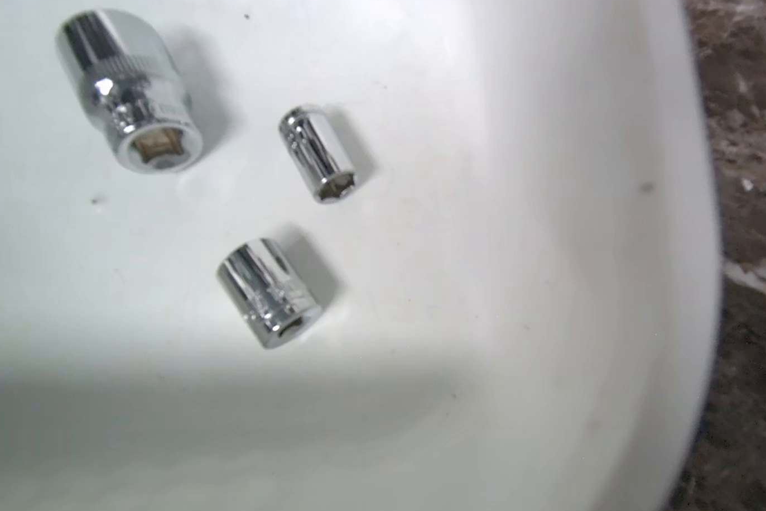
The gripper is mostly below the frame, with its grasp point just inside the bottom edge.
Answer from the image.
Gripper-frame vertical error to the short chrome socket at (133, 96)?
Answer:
8.6 cm up
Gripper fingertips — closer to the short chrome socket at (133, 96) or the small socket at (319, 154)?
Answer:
Nearer: the small socket
